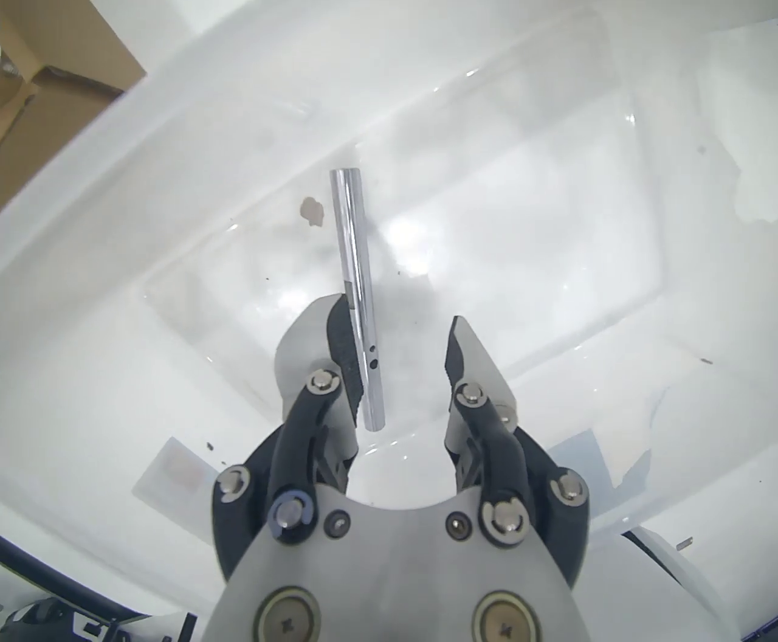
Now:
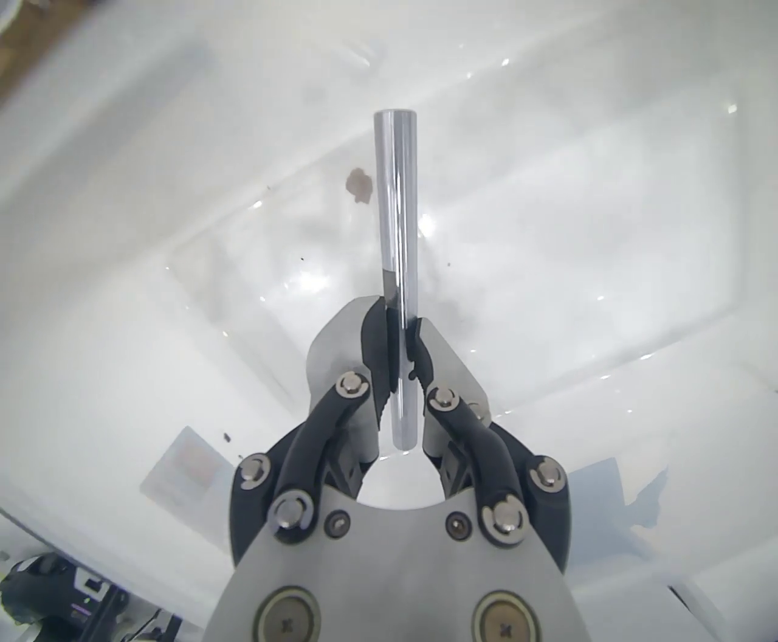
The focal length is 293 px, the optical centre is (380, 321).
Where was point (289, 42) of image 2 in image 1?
[236, 92]
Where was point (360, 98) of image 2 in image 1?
[304, 136]
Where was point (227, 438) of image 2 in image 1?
[210, 446]
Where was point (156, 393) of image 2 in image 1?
[142, 413]
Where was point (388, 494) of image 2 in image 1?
[366, 487]
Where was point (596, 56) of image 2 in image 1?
[508, 80]
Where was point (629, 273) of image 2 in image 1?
[562, 267]
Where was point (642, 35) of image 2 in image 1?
[550, 55]
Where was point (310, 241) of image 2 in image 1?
[272, 262]
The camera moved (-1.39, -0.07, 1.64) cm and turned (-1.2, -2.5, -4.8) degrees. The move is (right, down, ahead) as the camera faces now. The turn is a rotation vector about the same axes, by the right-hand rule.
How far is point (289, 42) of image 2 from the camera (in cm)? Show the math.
Match in image 1: (236, 92)
Lens distortion: too large to triangulate
Depth by eye ≈ 10.5 cm
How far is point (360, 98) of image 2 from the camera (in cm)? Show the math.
Match in image 1: (304, 136)
Lens distortion: small
Corrected for the turn = (304, 136) rotated by (1.2, 2.5, 4.8) degrees = (333, 124)
Parallax in x = 333 - 360 = -27 px
Pixels from centre = 333 - 380 = -47 px
Depth = (focal length * move right - pixels from centre * move ahead) / parallax = (293 * (-1.39) - (-47) * 1.64) / (-27) = (-407.27 - (-77.08)) / (-27) = -330.19 / (-27) = 12.2 cm
